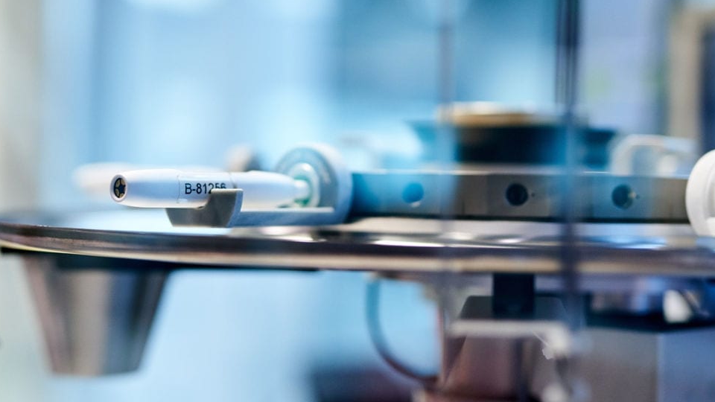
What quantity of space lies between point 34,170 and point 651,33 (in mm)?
916

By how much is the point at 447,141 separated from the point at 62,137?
1.01 meters

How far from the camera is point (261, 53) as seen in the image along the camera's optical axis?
4.77ft

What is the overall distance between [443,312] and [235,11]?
1.19 meters

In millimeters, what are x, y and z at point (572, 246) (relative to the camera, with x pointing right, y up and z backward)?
(74, -16, -282)

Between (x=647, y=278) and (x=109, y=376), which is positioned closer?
(x=647, y=278)

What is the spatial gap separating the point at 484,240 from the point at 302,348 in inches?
46.6

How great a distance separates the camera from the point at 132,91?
1.39 m

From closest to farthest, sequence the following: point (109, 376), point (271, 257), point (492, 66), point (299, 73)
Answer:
point (271, 257) < point (109, 376) < point (492, 66) < point (299, 73)

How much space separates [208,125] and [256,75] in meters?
0.12

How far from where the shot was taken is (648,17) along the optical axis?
43.7 inches

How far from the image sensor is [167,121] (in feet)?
4.62

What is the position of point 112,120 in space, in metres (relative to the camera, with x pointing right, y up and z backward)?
(-0.40, 0.13, -1.37)

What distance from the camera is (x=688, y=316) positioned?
417 mm

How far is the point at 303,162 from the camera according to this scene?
14.0 inches

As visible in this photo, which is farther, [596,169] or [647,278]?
[596,169]

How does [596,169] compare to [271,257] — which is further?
[596,169]

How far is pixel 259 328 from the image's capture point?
1449 millimetres

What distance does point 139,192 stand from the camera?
0.92 feet

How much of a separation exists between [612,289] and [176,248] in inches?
7.1

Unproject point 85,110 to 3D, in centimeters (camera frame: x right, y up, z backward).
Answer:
(-44, 15, -134)

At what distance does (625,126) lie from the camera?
2.90 feet

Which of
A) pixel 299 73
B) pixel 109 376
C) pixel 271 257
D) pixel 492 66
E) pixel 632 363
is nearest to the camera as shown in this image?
pixel 271 257
